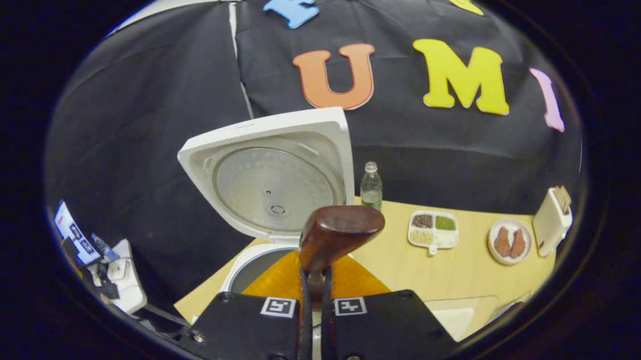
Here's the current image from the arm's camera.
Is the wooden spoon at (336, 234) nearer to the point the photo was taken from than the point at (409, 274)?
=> yes
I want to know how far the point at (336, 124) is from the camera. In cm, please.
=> 16.0
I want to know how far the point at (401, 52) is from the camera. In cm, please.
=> 43.9
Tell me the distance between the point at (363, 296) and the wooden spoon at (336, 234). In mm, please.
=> 42
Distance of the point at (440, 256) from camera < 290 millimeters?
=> no
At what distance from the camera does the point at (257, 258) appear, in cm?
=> 29.7
